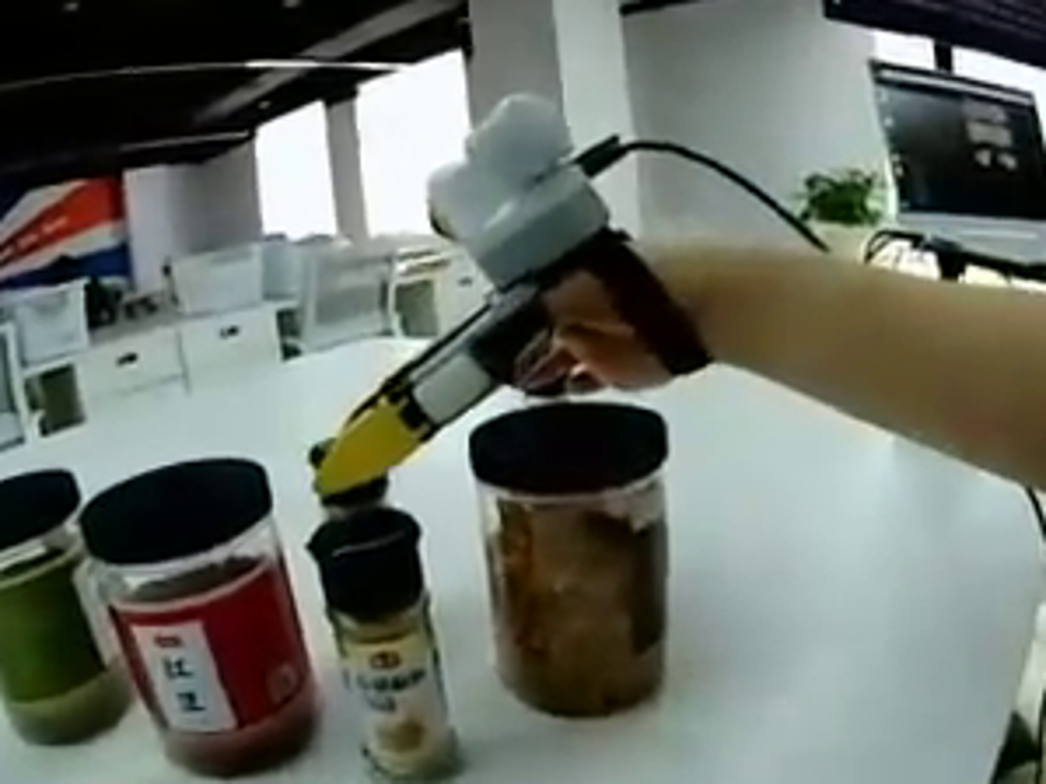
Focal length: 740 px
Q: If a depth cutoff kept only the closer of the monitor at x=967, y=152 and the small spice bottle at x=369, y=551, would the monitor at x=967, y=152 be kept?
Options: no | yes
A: no
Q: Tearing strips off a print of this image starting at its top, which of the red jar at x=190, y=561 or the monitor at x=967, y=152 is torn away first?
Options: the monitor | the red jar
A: the monitor
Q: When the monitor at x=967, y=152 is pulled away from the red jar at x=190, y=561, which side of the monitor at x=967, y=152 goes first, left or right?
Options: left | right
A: right
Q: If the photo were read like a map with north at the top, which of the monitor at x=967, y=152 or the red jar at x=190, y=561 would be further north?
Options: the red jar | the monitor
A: the monitor
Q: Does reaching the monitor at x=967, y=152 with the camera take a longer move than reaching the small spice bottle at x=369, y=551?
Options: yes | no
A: yes
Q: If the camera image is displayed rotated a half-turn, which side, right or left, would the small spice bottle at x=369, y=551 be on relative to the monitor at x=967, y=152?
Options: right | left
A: right
